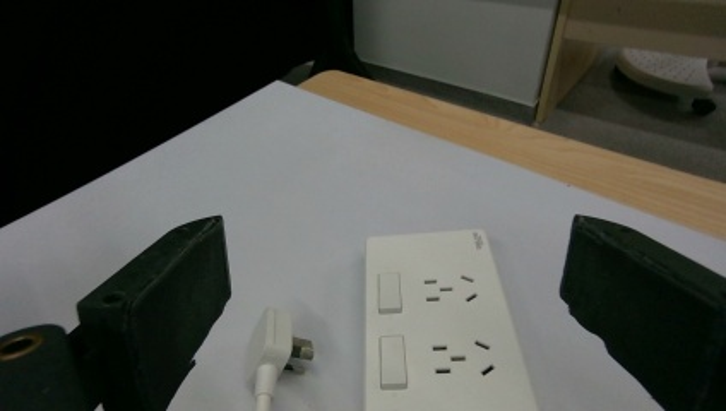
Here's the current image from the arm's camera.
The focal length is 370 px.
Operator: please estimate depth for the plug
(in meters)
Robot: 0.21
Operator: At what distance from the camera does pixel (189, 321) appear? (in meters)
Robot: 0.08
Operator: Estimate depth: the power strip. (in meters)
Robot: 0.21
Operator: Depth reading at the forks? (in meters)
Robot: not in this picture
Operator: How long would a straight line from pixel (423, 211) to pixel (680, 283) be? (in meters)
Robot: 0.25
